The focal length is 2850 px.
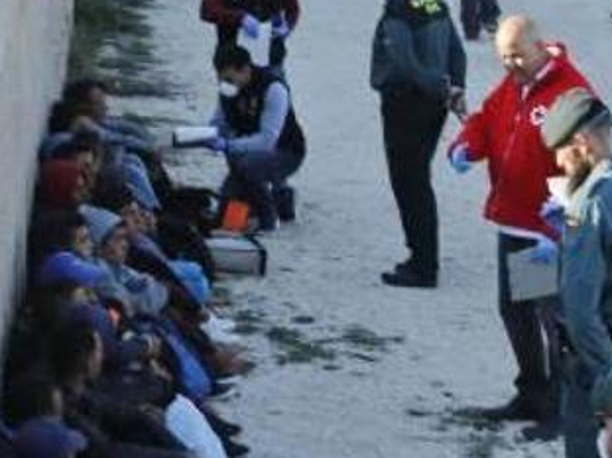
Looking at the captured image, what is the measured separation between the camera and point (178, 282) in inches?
472

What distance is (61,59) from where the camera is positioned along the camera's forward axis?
15601mm

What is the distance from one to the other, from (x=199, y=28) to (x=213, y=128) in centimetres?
569

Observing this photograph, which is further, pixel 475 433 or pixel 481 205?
pixel 481 205

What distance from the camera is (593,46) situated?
68.4 ft

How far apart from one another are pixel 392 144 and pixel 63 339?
5543 millimetres

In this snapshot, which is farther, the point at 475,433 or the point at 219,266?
the point at 219,266

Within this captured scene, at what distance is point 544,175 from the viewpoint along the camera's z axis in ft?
37.5

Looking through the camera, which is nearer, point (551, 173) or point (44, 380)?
point (44, 380)

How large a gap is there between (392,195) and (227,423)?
15.8ft

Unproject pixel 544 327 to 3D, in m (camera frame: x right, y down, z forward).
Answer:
(0.97, 0.40, 11.60)

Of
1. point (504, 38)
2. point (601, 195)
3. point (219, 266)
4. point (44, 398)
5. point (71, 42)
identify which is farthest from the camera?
point (71, 42)

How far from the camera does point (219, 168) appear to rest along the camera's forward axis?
53.7 ft

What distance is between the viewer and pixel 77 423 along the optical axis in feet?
28.4

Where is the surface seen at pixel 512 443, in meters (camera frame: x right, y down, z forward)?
(0.84, 0.88, 11.64)

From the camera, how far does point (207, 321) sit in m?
12.3

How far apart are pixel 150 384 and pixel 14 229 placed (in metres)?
0.70

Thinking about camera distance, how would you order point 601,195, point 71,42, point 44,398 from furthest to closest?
point 71,42 > point 601,195 > point 44,398

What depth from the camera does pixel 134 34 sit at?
20481mm

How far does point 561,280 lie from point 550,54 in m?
1.90

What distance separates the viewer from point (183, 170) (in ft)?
53.3

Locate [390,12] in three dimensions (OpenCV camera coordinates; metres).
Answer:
(0.41, -1.04, 13.75)

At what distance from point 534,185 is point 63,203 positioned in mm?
1910
